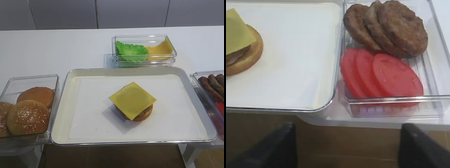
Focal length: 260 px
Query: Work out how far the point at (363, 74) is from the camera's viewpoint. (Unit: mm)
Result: 300 mm.
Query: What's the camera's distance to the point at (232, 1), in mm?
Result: 488 mm.
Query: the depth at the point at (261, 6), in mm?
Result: 475 mm.
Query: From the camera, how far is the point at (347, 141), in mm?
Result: 1170 mm.
